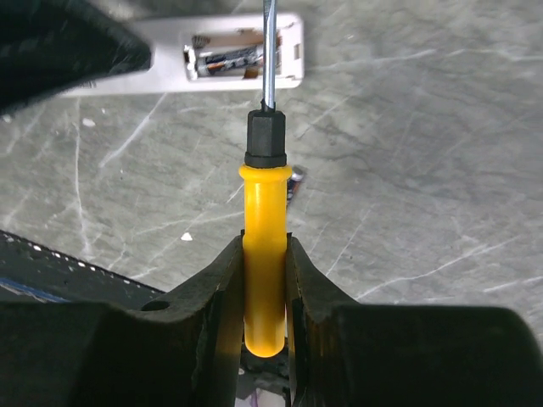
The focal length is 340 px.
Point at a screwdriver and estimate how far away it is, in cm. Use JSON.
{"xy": [265, 173], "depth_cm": 11.2}
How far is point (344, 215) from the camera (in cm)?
24.1
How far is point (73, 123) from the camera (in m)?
0.22
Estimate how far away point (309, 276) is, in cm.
9.7
